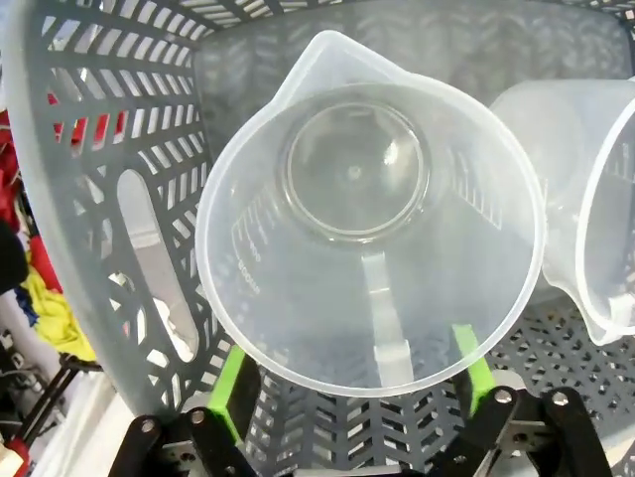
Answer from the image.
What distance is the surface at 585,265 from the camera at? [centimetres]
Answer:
Roughly 21.3 cm.
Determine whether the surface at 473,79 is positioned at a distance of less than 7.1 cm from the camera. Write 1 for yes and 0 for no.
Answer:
0
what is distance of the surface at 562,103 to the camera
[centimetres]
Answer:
Roughly 10.7 cm.
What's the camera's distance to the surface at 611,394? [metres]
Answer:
Roughly 0.139 m.
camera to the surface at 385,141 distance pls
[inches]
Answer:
Roughly 6.9 in.
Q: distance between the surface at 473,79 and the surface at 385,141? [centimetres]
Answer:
Roughly 6.4 cm.
